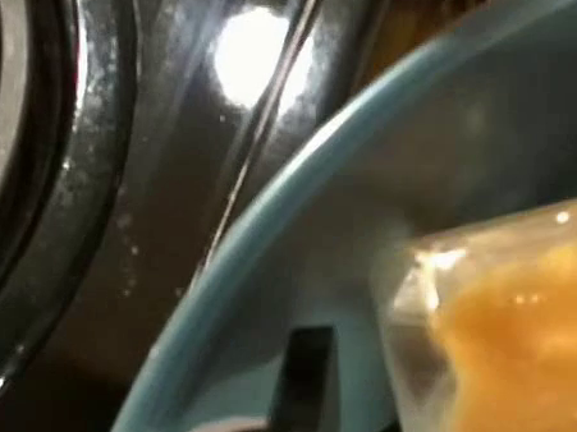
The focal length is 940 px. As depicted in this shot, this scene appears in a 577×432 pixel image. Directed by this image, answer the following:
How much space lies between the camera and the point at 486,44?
157 mm

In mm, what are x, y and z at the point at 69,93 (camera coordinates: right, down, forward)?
(-55, -31, 253)

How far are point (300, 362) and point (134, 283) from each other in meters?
0.103

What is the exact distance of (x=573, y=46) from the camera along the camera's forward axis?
0.167 meters

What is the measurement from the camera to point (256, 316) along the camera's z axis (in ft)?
0.536

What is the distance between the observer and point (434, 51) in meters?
0.157

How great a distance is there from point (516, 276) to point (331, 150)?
44mm

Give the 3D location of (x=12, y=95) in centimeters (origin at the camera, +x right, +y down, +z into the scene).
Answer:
(-6.8, -3.0, 24.8)

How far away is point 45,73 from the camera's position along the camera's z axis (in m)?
0.253

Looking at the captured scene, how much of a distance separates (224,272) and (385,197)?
0.034m

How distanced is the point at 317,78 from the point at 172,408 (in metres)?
0.106

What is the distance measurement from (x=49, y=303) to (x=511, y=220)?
0.117m

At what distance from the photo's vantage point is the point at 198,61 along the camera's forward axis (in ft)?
0.810

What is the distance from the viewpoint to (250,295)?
160mm

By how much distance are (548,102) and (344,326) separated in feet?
0.194

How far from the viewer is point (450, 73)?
6.21 inches

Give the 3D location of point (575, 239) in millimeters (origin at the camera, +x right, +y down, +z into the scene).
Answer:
(55, 4, 173)

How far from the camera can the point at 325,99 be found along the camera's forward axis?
23.2 centimetres
